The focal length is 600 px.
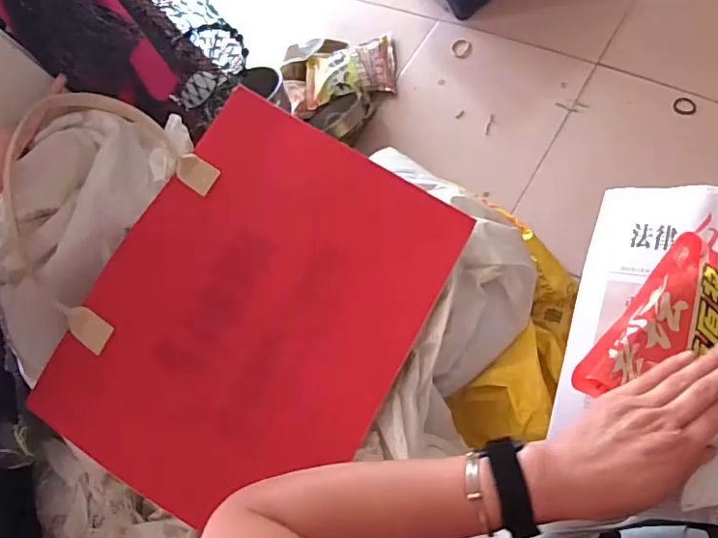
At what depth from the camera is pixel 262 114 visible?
2.438 ft

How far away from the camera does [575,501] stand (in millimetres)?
355

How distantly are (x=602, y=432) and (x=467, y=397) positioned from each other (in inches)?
16.97

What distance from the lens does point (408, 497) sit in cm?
36.4

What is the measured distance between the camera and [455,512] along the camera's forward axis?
1.183 feet

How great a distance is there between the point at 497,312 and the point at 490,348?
0.161 feet

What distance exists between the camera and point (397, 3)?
4.246 feet

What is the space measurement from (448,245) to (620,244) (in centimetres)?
28.3

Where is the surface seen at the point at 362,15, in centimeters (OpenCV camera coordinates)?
(-1.3, -59.0, 132.0)

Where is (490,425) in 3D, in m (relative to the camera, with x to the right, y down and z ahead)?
(0.169, 0.217, 0.783)

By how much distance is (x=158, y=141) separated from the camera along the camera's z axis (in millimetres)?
739

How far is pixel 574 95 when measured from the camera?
1.006 meters

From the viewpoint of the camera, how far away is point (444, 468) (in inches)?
14.91

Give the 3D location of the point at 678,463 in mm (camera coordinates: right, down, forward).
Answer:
(208, 142, 353)

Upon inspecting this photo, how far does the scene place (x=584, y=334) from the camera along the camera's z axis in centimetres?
45.4
